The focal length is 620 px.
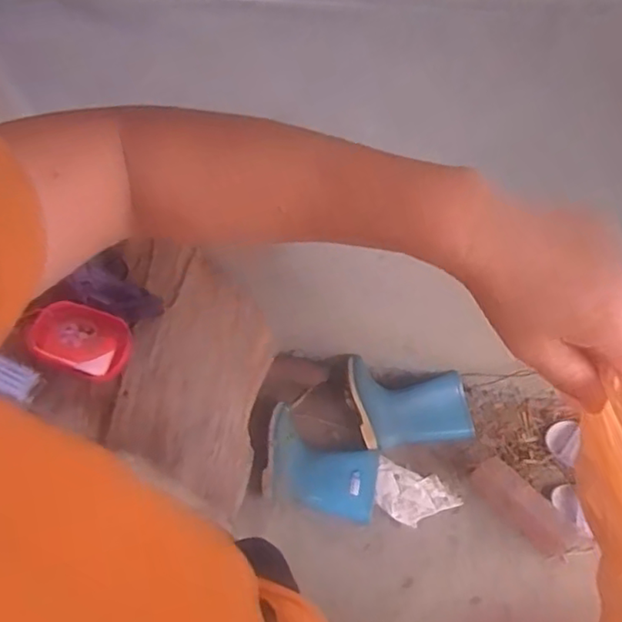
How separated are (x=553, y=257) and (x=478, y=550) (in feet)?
3.70

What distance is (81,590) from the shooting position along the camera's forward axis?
222mm

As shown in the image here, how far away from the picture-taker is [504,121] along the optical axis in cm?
81.6

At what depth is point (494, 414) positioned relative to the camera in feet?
4.64

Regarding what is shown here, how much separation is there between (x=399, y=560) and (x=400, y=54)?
975 mm

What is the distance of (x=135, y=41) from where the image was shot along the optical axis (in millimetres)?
802

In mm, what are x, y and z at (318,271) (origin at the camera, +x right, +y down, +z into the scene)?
(14, -78, 1212)

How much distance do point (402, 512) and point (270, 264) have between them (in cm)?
59.6

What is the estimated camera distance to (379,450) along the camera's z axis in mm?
1343

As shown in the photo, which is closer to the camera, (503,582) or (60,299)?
(60,299)

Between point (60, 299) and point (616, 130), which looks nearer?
point (616, 130)

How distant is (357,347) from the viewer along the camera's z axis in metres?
1.39

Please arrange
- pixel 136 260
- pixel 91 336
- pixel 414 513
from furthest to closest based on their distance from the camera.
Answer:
pixel 414 513 > pixel 136 260 > pixel 91 336

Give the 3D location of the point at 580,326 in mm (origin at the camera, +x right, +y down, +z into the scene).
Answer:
(128, 7, 292)

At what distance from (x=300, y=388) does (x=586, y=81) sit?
2.947 ft

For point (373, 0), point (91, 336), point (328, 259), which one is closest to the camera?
point (373, 0)

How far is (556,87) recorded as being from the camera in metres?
0.77

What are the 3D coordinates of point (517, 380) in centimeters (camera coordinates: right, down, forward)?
(47.2, 15.9, 140.7)

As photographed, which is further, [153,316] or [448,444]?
[448,444]

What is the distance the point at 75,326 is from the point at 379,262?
56.9 cm

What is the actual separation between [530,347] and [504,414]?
1.18m

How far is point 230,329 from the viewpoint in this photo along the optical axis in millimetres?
1005

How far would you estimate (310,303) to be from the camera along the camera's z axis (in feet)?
4.23
